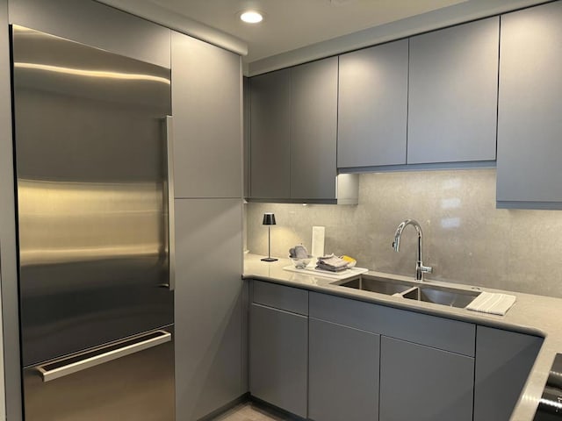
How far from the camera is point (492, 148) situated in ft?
6.30

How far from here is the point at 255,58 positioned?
9.25ft

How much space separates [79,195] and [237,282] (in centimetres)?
117

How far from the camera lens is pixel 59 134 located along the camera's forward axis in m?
1.62

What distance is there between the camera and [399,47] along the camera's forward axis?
2.20m

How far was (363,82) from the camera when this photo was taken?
7.72 feet

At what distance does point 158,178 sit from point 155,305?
26.4 inches

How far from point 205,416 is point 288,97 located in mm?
2168

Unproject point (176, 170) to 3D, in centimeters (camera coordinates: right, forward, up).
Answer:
(-58, 212, 22)

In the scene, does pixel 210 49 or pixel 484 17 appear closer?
pixel 484 17

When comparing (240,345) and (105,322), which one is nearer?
(105,322)

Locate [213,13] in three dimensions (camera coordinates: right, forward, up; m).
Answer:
(-0.37, 2.09, 1.08)

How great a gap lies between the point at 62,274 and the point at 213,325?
1001 millimetres

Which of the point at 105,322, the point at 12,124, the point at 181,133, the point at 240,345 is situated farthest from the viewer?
the point at 240,345

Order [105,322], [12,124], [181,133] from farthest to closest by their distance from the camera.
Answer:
[181,133], [105,322], [12,124]

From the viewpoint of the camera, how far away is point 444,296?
2.25m

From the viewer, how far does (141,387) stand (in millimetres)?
1967

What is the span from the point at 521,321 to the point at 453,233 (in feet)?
2.56

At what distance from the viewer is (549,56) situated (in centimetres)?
176

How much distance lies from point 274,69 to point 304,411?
231 cm

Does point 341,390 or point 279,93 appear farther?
point 279,93

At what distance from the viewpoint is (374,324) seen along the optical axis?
6.61ft

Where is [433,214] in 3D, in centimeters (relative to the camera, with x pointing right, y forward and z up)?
(96, 241, -2)
